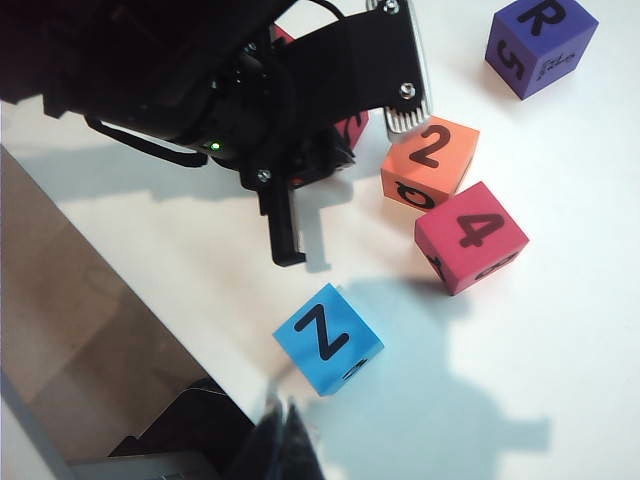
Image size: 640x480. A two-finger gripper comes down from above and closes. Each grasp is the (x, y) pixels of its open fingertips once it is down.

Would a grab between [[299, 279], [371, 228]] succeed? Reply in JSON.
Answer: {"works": false, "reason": "misses"}

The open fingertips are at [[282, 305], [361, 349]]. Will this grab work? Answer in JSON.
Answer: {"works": false, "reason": "finger_hits_object"}

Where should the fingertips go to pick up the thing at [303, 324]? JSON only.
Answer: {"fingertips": [[293, 377], [372, 306]]}

